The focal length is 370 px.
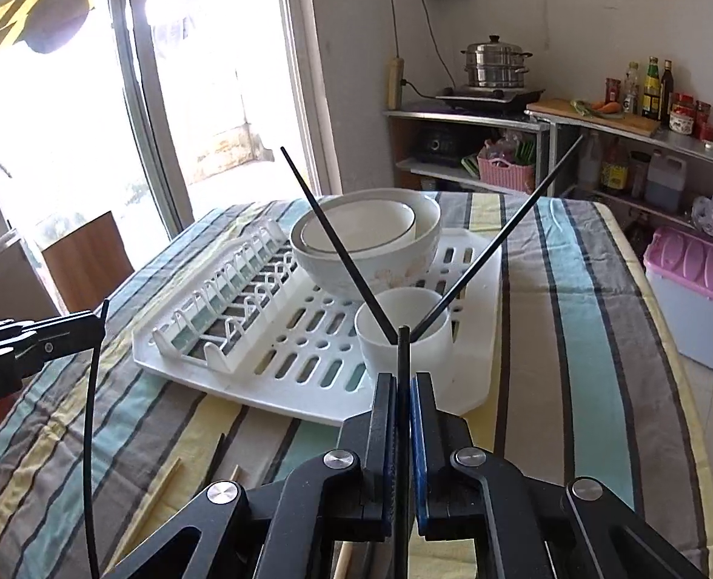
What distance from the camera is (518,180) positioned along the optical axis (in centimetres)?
121.4

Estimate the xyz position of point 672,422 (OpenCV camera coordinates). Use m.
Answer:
(0.242, 0.106, 0.198)

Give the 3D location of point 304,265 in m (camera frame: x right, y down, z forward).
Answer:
(-0.050, -0.023, 0.355)

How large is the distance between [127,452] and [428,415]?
1.029 ft

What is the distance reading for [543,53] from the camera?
123.6cm

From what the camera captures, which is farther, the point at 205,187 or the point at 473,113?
the point at 205,187

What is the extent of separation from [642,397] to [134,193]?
4.719 ft

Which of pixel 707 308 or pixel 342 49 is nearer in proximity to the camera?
pixel 707 308

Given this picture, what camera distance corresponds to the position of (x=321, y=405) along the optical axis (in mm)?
279

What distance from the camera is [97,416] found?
0.31 meters

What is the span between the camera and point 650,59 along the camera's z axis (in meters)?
0.86

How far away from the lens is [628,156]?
3.601 ft

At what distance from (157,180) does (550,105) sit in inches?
54.97

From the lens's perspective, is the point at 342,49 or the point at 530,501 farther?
the point at 342,49

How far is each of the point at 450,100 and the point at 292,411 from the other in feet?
4.45

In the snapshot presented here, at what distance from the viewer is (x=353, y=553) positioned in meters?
0.19

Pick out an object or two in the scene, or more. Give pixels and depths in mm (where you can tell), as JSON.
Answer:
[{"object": "window", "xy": [74, 97]}, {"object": "lilac-lidded bin", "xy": [711, 297], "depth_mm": 758}]

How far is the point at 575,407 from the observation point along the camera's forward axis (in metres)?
0.24
